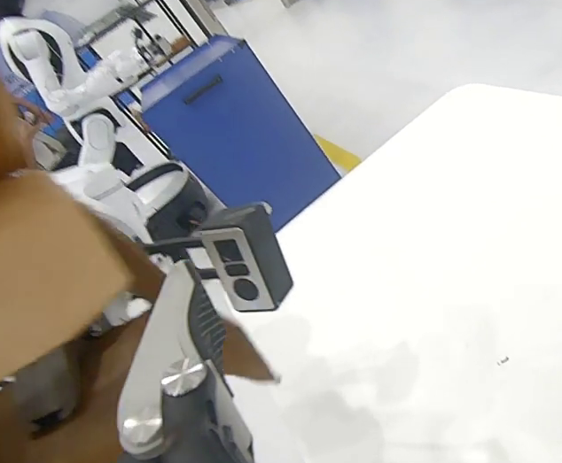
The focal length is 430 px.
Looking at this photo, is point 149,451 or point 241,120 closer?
point 149,451

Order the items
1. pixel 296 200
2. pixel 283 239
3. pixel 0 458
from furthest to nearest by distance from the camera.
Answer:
1. pixel 296 200
2. pixel 283 239
3. pixel 0 458

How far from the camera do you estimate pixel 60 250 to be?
0.13m

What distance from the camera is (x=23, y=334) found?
113 millimetres

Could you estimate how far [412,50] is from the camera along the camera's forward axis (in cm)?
282.6

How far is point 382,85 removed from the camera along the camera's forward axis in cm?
270.0

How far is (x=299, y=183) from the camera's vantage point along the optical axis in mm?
1728

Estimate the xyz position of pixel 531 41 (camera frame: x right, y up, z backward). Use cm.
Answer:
(134.7, 105.0, -205.5)

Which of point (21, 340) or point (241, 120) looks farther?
point (241, 120)

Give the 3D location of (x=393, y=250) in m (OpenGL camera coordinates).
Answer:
(0.155, -0.026, -0.559)

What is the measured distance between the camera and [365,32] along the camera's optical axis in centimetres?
367.2

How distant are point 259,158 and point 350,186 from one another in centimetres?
92.7

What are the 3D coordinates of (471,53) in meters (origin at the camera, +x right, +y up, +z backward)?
(1.119, 1.062, -2.330)

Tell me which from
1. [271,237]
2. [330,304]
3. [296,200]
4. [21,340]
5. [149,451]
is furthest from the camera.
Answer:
[296,200]

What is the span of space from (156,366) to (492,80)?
2339mm

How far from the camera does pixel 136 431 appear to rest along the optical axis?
3.54 inches

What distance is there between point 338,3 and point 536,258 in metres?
5.20

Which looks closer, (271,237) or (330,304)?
(271,237)

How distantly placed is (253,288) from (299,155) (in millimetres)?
1429

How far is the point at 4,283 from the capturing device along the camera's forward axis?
0.400ft

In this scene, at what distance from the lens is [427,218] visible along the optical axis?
564 mm

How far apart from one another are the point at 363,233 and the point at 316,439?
0.30 meters

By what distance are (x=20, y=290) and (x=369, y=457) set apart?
0.36 metres
